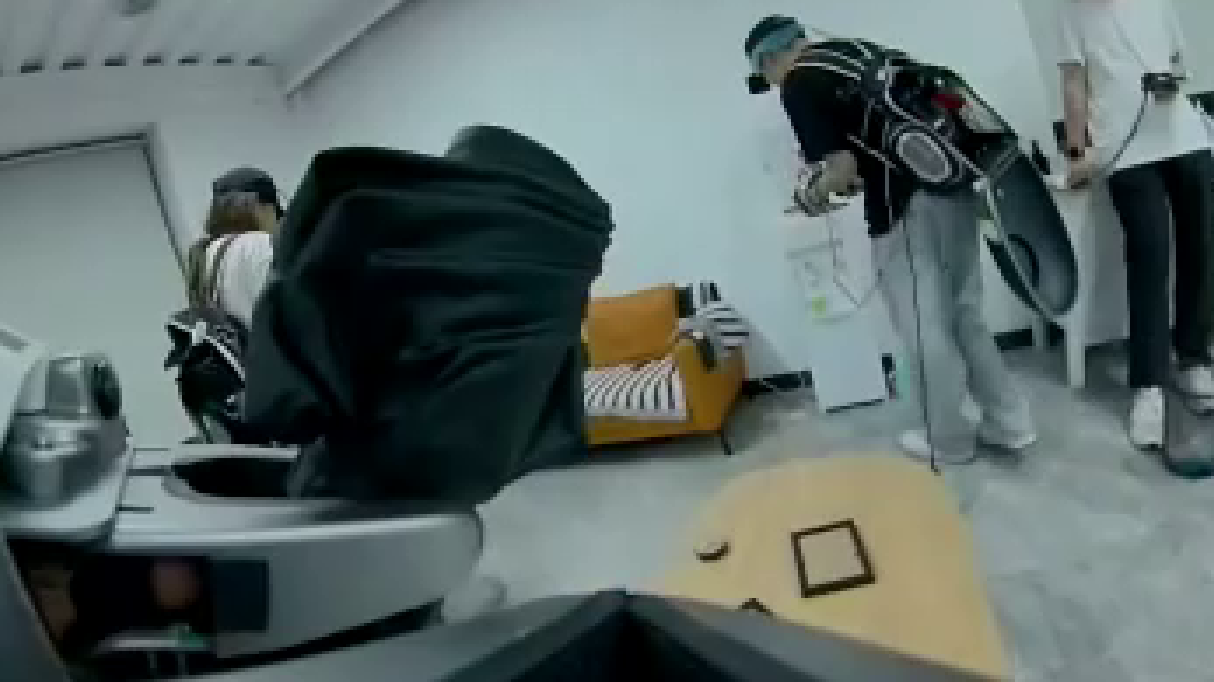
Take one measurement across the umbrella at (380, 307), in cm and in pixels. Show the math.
Actual size ≈ 9.7 cm
Endpoints: (266, 290), (577, 337)
Size in pixels = √((577 − 266)² + (337 − 290)²) = 315 px
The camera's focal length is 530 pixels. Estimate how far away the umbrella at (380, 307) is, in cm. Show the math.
Depth = focal length × actual size ÷ size in pixels = 530 × 9.7 ÷ 315 = 16.3 cm
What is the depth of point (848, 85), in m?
1.250
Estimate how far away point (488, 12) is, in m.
2.378
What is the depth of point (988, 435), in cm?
150.0
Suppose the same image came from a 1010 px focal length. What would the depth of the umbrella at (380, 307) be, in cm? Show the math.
Depth = focal length × actual size ÷ size in pixels = 1010 × 9.7 ÷ 315 = 31.1 cm
